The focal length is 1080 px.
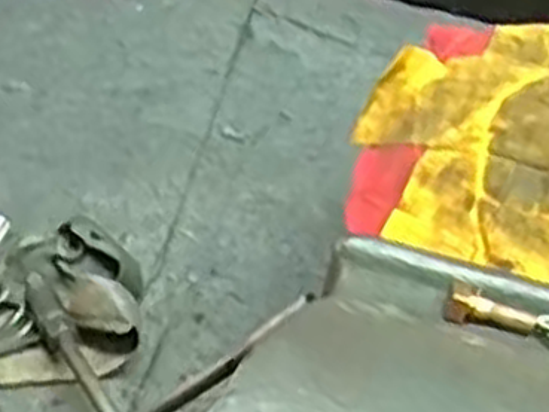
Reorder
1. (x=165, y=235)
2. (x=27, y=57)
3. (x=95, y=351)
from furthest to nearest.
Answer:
(x=27, y=57), (x=165, y=235), (x=95, y=351)

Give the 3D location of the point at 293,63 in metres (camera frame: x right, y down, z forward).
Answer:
(0.013, -0.097, 0.733)

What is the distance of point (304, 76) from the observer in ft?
2.39

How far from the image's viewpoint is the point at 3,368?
0.58 m

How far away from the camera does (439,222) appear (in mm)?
459

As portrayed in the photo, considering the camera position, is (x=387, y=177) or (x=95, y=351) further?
(x=95, y=351)

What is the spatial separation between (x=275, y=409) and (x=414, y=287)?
5.15 inches

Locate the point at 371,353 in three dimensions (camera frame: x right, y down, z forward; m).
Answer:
(0.029, 0.045, 0.328)

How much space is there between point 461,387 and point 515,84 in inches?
8.36

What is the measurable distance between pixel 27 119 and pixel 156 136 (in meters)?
0.08

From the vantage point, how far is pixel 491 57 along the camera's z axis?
1.669ft

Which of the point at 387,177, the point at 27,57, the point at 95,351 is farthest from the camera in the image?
the point at 27,57

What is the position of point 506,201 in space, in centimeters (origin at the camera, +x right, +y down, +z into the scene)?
(9.8, -0.2, 45.8)

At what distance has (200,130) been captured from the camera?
2.271ft

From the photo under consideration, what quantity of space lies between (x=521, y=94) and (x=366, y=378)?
21.3cm

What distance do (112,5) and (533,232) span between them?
38.9cm

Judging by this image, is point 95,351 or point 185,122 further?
point 185,122

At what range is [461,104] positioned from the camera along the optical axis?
0.49m

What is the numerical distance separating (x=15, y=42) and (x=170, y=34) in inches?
4.10

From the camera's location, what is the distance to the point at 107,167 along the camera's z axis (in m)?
0.66

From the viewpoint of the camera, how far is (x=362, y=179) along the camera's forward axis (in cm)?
49.5

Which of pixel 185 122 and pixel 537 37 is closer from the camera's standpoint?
pixel 537 37

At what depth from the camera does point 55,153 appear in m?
0.66
